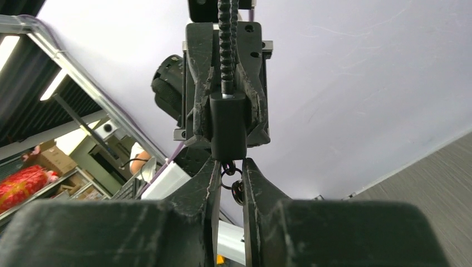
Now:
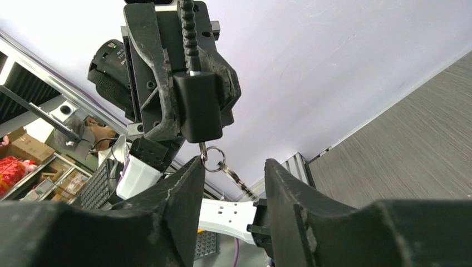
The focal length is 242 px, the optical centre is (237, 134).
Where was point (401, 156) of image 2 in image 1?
[430, 211]
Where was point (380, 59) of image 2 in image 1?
[409, 112]
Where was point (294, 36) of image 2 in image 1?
[326, 84]
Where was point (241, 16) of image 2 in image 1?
[278, 62]
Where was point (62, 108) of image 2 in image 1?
[105, 126]
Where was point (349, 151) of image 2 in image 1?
[375, 200]
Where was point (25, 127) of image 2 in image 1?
[55, 140]
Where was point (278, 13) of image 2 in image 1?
[313, 62]
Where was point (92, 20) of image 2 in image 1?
[146, 53]
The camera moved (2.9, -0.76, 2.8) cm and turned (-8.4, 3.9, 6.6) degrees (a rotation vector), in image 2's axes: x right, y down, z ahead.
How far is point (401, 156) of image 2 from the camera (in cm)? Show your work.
In image 1: (430, 211)
Lens distortion: small
With the camera's turn undone = (430, 211) rotated by (8.4, -3.9, -6.6) degrees = (405, 151)
Disparity in y = 151 - 156 = -5 px, too small to triangulate
Estimated depth ≈ 45.9 cm
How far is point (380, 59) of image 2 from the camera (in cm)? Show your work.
In image 1: (409, 112)
Lens distortion: small
With the camera's turn undone = (409, 112) rotated by (8.4, -3.9, -6.6) degrees = (384, 59)
Disparity in x = 384 - 380 = 4 px, too small to triangulate
Estimated depth ≈ 58.1 cm
